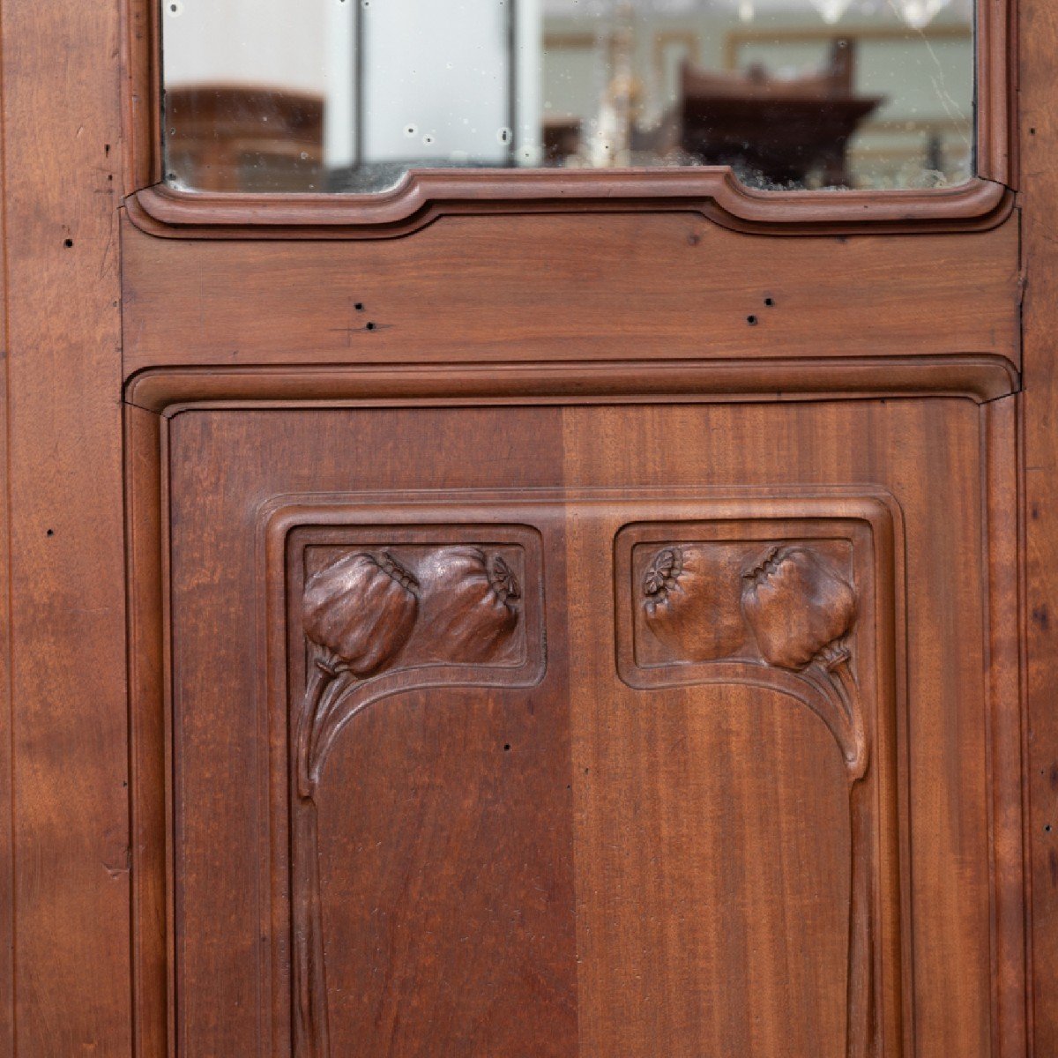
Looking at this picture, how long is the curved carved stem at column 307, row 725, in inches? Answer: 2.7
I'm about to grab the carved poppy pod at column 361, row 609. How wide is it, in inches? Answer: 2.3
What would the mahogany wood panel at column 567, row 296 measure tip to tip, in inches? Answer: 17.7
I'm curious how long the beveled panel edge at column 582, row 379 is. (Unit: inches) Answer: 17.7
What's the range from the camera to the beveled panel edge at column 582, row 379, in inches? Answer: 34.7
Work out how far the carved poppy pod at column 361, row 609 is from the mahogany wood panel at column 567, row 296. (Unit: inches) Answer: 7.5
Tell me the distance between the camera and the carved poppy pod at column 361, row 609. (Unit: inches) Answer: 34.6
